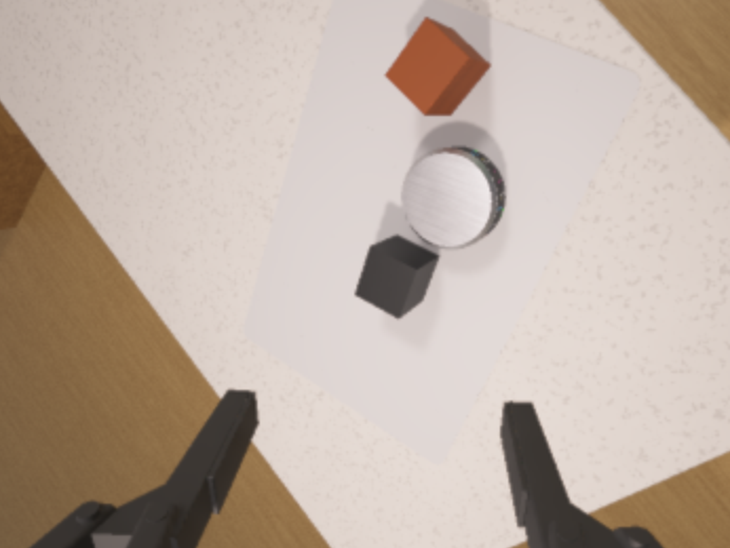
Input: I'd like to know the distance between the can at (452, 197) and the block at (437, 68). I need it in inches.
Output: 3.9 in.
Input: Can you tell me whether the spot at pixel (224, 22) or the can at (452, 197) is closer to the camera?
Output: The can at (452, 197).
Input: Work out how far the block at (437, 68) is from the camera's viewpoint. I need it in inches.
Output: 14.4 in.
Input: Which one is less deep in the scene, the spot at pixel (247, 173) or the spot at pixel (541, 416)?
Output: The spot at pixel (541, 416).
